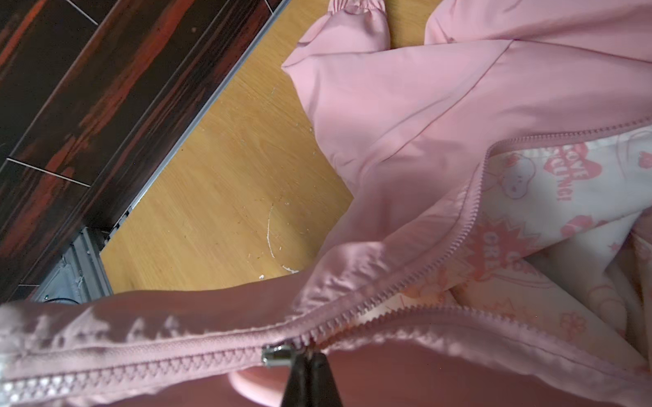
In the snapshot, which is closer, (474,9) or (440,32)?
(474,9)

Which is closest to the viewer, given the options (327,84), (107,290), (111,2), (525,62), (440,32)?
(525,62)

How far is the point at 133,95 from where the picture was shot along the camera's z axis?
17.68 inches

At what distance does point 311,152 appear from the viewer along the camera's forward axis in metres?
0.369

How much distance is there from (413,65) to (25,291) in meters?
0.763

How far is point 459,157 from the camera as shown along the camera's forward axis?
0.853ft

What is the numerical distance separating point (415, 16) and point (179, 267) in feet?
1.514

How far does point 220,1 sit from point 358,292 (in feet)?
1.768

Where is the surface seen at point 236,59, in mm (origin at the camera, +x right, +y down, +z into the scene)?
(-180, -268, 542)

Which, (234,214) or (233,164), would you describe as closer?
(234,214)

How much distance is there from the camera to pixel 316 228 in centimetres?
33.4

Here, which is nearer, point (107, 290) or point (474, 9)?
point (474, 9)

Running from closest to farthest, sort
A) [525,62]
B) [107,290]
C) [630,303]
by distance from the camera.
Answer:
[630,303] < [525,62] < [107,290]

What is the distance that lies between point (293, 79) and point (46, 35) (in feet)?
1.077

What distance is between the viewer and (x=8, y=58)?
12.88 inches

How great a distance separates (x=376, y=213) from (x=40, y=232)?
594 mm

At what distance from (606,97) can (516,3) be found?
0.102 meters

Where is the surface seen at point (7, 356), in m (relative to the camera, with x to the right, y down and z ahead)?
(-0.101, 0.046, 0.079)

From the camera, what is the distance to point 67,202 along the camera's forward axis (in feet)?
1.511

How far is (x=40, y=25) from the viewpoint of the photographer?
1.095 feet

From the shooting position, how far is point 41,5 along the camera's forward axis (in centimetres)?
32.6

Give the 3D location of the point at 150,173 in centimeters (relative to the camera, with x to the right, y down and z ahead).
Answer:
(-36.2, -5.8, 54.1)

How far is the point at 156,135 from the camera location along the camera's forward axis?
51.2cm
